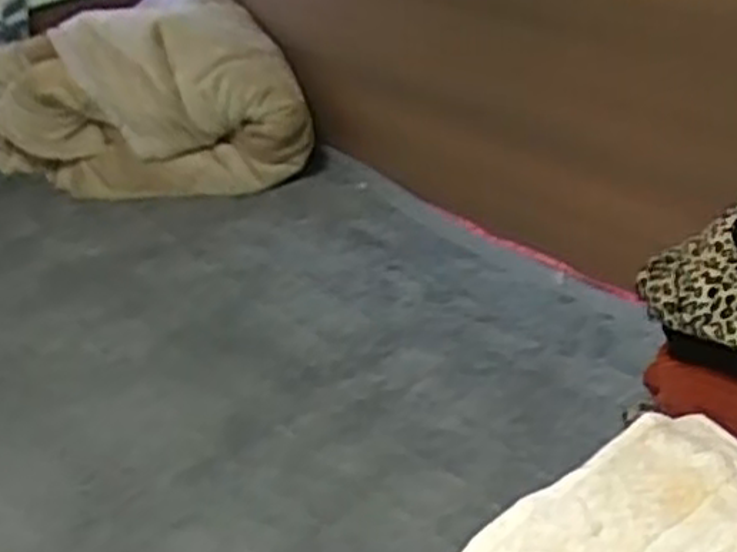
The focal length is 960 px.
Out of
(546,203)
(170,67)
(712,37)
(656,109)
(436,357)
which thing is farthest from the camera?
(170,67)

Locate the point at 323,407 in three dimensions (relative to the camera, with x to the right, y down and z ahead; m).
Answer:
(-0.049, 0.150, 1.099)

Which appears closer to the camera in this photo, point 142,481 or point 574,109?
point 142,481

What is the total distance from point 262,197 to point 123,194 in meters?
0.23

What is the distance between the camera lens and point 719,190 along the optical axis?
1.19 m

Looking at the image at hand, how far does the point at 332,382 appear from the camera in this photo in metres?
1.14

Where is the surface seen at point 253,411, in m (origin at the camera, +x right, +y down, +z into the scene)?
(-0.127, 0.153, 1.093)

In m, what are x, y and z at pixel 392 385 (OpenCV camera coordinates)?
(0.029, 0.132, 1.149)

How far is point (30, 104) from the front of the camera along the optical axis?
155.7 centimetres

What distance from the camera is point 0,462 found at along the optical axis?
1088 millimetres

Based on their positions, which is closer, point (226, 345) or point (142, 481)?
point (142, 481)

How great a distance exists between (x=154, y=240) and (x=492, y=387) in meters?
0.63

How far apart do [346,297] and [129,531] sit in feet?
1.50

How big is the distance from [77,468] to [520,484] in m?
0.48

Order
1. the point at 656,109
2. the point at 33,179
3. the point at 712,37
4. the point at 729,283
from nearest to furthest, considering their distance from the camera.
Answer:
the point at 729,283 → the point at 712,37 → the point at 656,109 → the point at 33,179

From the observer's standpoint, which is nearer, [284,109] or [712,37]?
[712,37]

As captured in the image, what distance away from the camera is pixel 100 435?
1.14m

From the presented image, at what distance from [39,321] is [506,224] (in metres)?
0.66

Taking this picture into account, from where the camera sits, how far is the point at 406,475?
1010 mm

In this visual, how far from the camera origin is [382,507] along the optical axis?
96.3 centimetres

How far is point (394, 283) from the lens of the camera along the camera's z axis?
1363 millimetres

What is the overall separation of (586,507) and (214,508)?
0.40 metres

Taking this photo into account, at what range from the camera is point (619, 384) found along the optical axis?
1.08 meters
